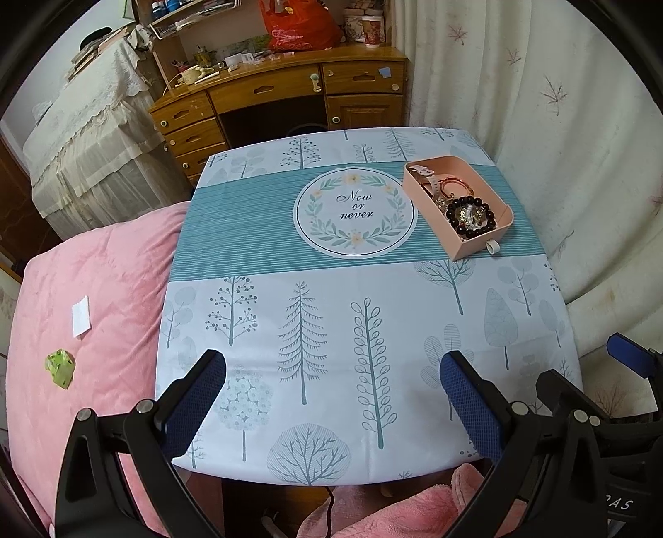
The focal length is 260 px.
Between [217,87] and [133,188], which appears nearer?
[217,87]

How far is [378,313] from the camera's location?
12.70 inches

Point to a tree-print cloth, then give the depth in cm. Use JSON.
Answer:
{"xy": [332, 331], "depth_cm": 31.9}

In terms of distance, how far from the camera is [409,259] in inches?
13.93

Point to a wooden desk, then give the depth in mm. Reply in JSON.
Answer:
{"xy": [281, 95], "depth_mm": 856}

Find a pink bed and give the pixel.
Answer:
(95,298)

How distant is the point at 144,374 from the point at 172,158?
1231mm

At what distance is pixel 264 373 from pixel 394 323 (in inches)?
6.96

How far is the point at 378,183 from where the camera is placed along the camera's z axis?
427mm

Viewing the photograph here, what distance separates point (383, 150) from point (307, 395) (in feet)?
1.546

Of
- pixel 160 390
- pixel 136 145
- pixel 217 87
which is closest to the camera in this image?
pixel 160 390

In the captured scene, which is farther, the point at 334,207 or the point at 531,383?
the point at 334,207

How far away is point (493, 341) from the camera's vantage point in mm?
285

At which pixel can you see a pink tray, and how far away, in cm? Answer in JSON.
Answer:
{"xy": [481, 244], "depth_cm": 32.8}

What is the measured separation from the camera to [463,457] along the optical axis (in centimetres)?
22.5

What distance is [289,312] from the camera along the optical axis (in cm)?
33.7

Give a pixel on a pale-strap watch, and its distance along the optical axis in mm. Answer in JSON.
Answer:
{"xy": [431, 182], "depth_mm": 352}

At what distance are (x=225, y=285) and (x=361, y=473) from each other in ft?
1.057

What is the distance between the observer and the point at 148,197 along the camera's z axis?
45.25 inches

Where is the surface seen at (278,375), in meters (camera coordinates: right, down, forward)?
(-0.065, 0.119, 0.300)

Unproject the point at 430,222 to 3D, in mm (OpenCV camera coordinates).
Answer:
(156, -92, 370)

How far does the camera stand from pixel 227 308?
1.142ft

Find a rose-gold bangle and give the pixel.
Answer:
[452,184]
